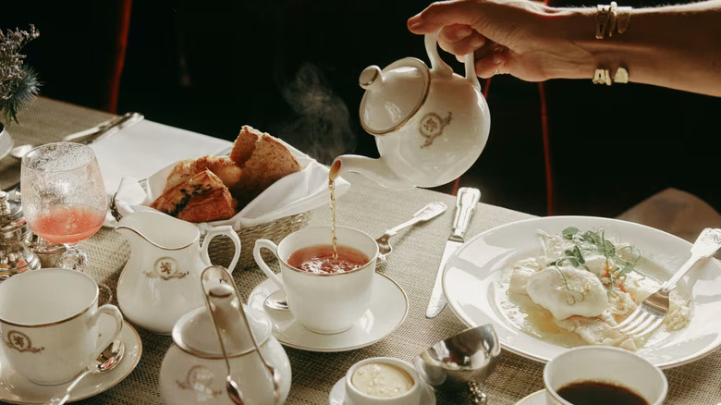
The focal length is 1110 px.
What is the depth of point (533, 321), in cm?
103.2
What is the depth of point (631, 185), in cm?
164.7
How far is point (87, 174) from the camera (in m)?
1.091
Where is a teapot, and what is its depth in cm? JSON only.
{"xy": [420, 122], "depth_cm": 98.6}
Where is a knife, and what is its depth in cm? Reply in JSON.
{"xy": [453, 243], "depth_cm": 116.0}
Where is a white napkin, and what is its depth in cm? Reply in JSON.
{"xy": [255, 211], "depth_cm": 114.2}
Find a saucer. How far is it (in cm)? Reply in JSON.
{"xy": [348, 339], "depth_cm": 100.5}
